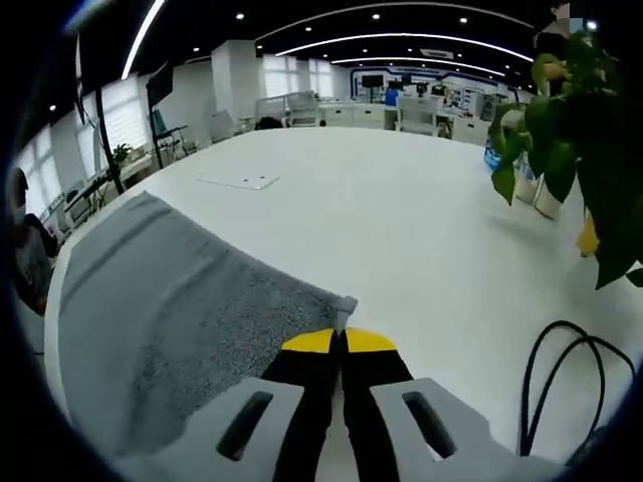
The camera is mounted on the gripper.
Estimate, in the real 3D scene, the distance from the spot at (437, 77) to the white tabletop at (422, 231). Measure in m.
6.82
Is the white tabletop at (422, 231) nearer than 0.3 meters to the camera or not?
yes
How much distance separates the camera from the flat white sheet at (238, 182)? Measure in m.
0.39
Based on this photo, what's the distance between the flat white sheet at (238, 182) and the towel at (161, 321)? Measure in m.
0.32
